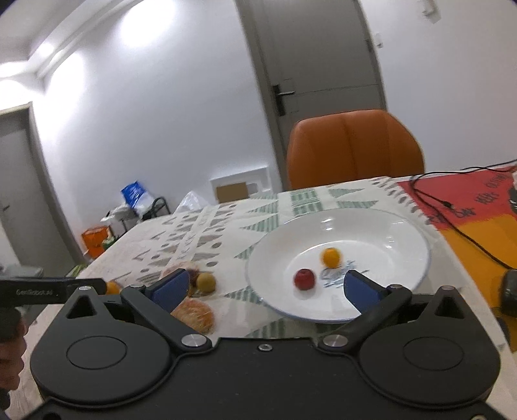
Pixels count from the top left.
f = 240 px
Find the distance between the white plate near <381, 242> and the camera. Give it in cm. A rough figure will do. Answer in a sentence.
Relative to the camera, the white plate near <381, 242> sits at a depth of 28 cm.
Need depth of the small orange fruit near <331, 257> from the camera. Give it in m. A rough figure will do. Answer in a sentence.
From where the picture was taken, the small orange fruit near <331, 257> is about 0.28 m away.
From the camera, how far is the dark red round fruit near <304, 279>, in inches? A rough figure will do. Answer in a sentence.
The depth of the dark red round fruit near <304, 279> is 10 in.
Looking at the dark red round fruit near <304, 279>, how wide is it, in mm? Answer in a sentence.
From the image, the width of the dark red round fruit near <304, 279> is estimated at 24 mm.
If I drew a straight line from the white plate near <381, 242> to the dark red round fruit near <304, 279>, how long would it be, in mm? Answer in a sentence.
Going straight from the white plate near <381, 242> to the dark red round fruit near <304, 279> covers 115 mm.
